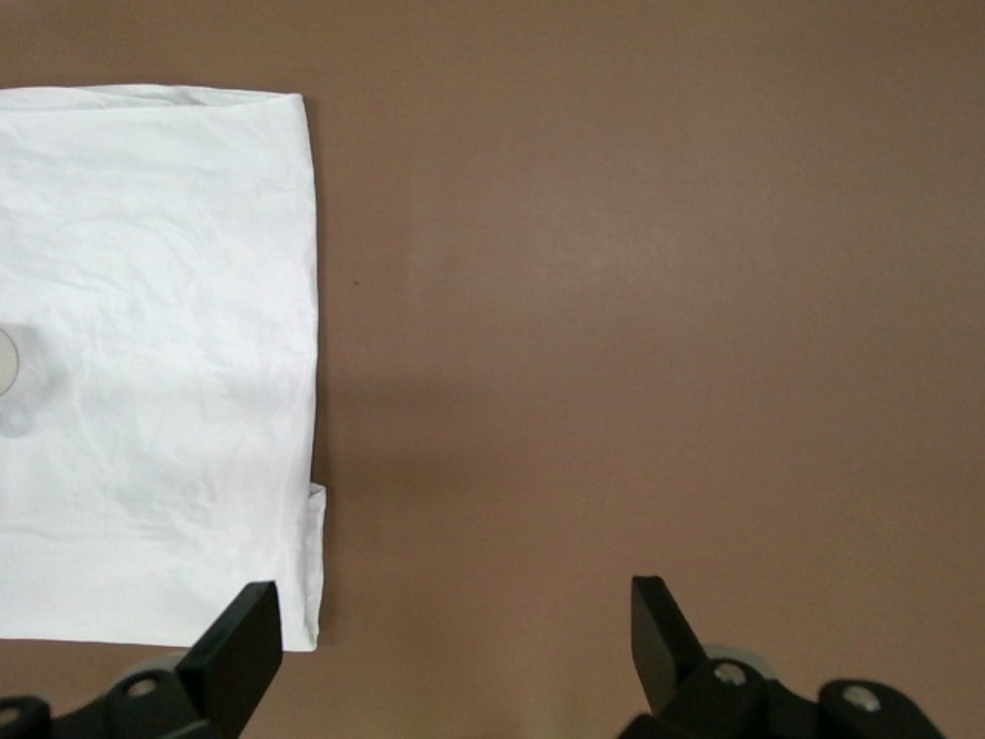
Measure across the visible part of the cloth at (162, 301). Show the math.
True size ≈ 60.5 cm
Opposite edges: (162, 86), (162, 644)
Apparent size = 644 − 86 = 558 px
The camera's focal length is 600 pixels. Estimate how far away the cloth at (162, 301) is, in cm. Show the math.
Depth = focal length × true size ÷ apparent size = 600 × 60.5 ÷ 558 = 65.1 cm
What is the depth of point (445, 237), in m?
0.630
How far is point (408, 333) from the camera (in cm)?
64.2
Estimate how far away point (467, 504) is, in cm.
66.3
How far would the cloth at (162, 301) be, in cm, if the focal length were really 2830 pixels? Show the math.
Depth = focal length × true size ÷ apparent size = 2830 × 60.5 ÷ 558 = 306.8 cm
